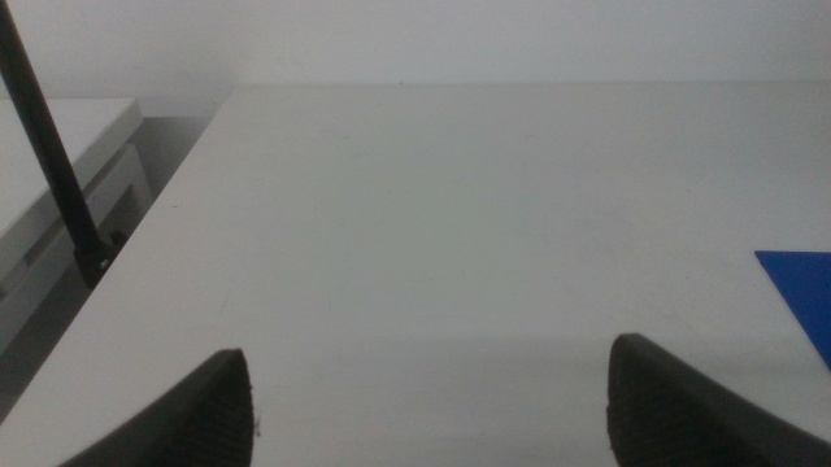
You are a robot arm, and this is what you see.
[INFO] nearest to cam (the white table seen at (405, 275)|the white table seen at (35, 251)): The white table seen at (405, 275).
